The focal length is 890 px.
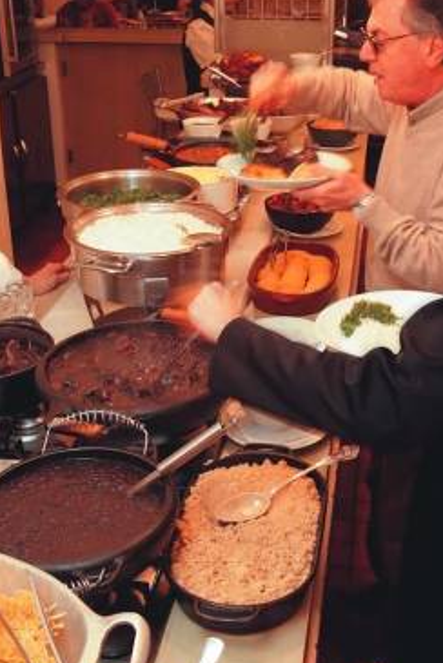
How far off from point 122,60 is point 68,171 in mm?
1068

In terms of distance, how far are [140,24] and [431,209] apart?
744cm

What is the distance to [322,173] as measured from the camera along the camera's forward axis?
2454 mm

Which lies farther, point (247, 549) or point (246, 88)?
point (246, 88)

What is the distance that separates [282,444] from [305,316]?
59 centimetres

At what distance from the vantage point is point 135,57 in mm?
7432

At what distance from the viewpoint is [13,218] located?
21.5 ft

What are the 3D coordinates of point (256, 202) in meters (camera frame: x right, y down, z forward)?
(0.13, -0.47, 3.24)

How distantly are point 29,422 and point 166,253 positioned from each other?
20.1 inches

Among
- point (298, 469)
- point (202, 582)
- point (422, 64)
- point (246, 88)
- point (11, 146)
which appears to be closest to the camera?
point (202, 582)

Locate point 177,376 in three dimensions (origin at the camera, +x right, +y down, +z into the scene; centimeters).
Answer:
(-8, 8, 162)

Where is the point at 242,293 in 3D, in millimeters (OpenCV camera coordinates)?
(53, -98, 2256)

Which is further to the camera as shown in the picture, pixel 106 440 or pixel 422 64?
pixel 422 64

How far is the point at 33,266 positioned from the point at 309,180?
4.13 metres

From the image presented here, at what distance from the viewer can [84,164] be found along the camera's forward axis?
25.4 ft

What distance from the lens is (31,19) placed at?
269 inches

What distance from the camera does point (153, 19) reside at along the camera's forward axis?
9.56 metres

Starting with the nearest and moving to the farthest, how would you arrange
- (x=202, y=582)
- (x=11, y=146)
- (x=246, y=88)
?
(x=202, y=582)
(x=246, y=88)
(x=11, y=146)

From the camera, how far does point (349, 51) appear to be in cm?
528

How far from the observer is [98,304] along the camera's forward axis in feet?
6.99

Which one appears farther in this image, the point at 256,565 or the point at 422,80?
the point at 422,80

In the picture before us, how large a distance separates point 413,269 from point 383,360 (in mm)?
872

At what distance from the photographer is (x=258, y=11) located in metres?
4.87
